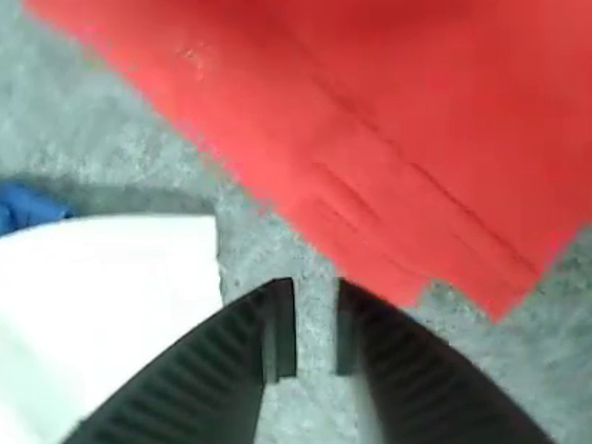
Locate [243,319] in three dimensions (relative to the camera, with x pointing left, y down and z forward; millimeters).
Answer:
(9, 18, 119)

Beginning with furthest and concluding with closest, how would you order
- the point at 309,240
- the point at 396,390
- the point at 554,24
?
the point at 309,240 → the point at 554,24 → the point at 396,390

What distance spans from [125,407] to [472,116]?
0.12 m

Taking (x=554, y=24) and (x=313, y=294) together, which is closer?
(x=554, y=24)

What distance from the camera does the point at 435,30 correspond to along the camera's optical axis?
16.0cm

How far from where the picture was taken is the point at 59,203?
18.1 cm

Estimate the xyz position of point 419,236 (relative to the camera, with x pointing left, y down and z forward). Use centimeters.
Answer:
(-3.5, 0.4, 18.1)

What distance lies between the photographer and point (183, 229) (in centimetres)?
18.0

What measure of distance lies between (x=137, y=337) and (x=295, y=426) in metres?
0.06

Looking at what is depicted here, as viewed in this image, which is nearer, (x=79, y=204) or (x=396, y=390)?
(x=396, y=390)

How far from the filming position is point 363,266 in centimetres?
18.6

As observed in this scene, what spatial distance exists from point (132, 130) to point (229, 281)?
0.05 meters

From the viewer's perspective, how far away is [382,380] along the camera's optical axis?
0.337 feet

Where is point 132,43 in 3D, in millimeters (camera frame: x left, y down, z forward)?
(42, -46, 166)

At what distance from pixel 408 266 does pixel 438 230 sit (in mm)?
14

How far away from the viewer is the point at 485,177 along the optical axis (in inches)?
6.84

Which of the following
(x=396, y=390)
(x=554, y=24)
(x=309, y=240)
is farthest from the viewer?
(x=309, y=240)

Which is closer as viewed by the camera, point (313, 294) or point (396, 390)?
point (396, 390)

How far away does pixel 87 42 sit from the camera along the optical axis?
0.17 m

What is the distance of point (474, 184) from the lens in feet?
0.57

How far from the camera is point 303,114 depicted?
0.17 meters

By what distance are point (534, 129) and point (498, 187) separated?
0.02 meters

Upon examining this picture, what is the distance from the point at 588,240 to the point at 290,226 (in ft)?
0.28
